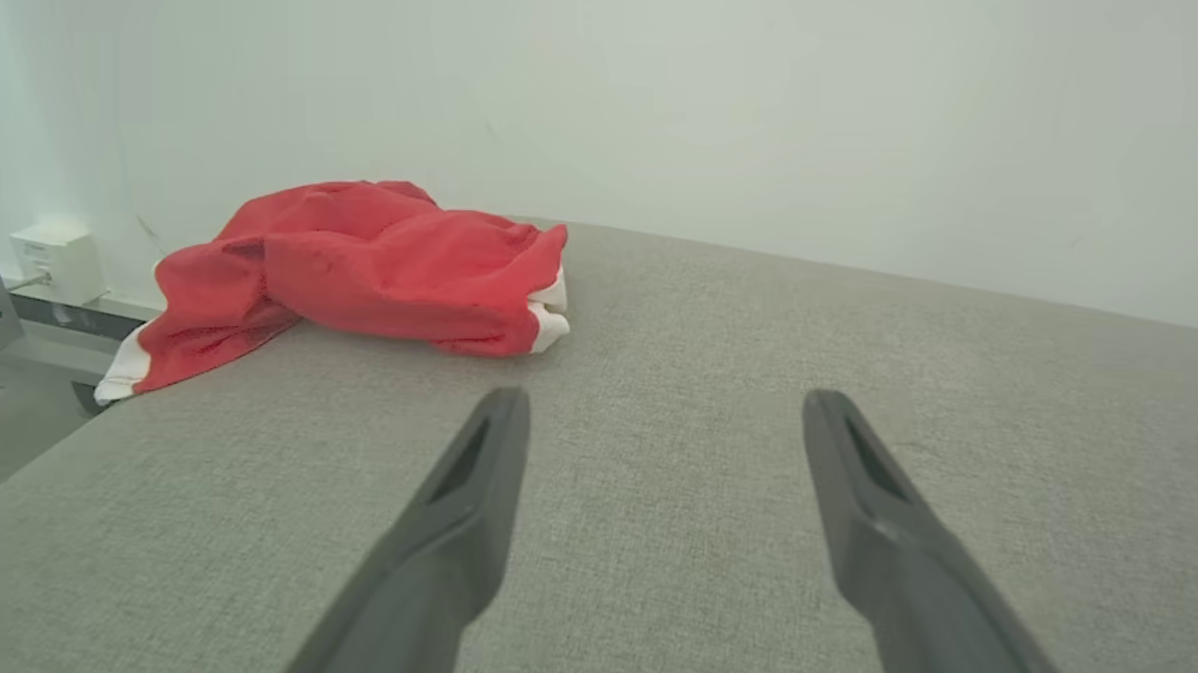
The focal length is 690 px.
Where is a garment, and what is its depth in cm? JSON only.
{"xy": [349, 256], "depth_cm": 31.7}
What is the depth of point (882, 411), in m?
0.319
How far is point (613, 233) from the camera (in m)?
0.521
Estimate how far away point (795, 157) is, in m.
0.661
